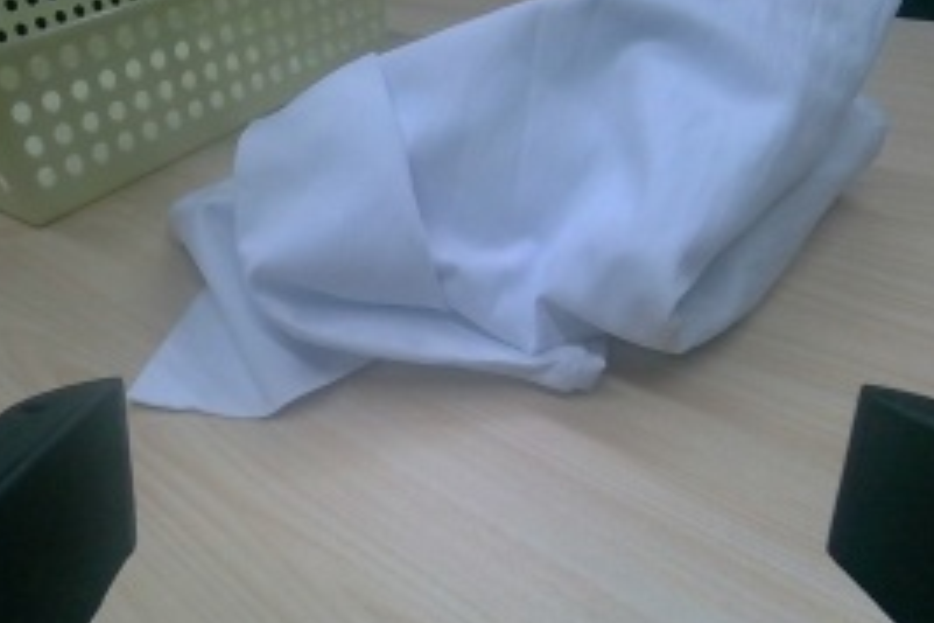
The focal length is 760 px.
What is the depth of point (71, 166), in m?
0.365
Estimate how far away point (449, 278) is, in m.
0.243
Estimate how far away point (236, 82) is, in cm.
42.1
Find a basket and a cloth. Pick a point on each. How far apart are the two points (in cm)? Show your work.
Basket: at (113, 43), depth ≈ 35.4 cm
Cloth: at (547, 183), depth ≈ 24.6 cm
Gap in the image plane ≈ 20.3 cm
Depth gap = 35.4 − 24.6 = 10.8 cm
Distance = √(gap in the image plane² + depth gap²) = √(20.3² + 10.8²) = 23.0 cm
